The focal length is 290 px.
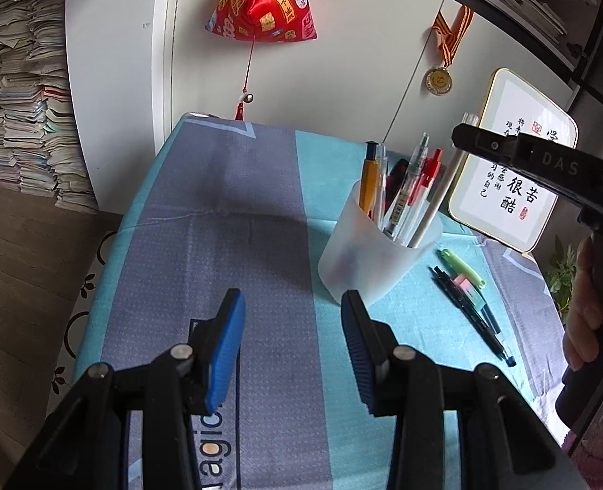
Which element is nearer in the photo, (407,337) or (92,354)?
(92,354)

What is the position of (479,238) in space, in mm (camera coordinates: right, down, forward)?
(258, -6, 363)

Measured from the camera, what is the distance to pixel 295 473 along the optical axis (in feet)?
0.503

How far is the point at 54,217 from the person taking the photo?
75.3cm

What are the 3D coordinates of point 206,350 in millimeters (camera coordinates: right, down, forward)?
(-28, 32, 79)

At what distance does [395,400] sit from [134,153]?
29.05 inches

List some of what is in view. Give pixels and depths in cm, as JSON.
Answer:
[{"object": "orange pen", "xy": [370, 179], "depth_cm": 20.0}, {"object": "frosted white pen cup", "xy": [378, 249], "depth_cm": 19.0}, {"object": "black pen", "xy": [475, 318], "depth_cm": 27.1}, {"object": "green highlighter", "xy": [463, 266], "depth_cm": 30.3}]

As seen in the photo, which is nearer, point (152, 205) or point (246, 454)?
point (246, 454)

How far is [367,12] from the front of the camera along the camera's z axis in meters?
0.417

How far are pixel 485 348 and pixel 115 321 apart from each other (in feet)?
1.162

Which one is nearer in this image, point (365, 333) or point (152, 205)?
point (365, 333)

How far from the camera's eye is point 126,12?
0.332 meters

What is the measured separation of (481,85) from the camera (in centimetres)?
51.9

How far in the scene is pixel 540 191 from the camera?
1.088 ft

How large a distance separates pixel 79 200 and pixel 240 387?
97.9 centimetres

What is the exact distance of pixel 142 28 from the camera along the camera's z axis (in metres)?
0.367

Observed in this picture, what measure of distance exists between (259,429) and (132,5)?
652mm

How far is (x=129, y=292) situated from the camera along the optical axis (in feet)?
0.666
